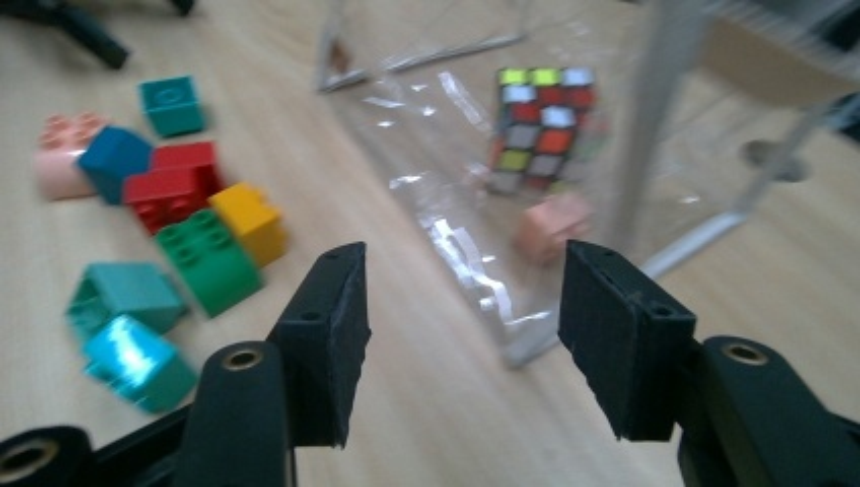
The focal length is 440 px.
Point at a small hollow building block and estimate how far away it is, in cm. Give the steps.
Location: (242, 207)
Edge pixels: (229, 189), (280, 254)
Apparent size = sqrt((280 - 229)^2 + (254 - 189)^2) = 83 px
Actual size: about 4.2 cm
Distance = focal length * actual size / apparent size = 440 * 4.2 / 83 = 22.3 cm
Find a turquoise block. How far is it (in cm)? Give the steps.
Location: (138, 364)
Edge pixels: (96, 336), (183, 395)
Apparent size = sqrt((183 - 96)^2 + (395 - 336)^2) = 105 px
Actual size: about 4.1 cm
Distance = focal length * actual size / apparent size = 440 * 4.1 / 105 = 17.2 cm
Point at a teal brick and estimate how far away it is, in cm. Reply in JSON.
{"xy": [124, 289], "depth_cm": 19.2}
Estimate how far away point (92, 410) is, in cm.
18.7
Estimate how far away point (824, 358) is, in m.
0.24
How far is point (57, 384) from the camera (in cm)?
19.2
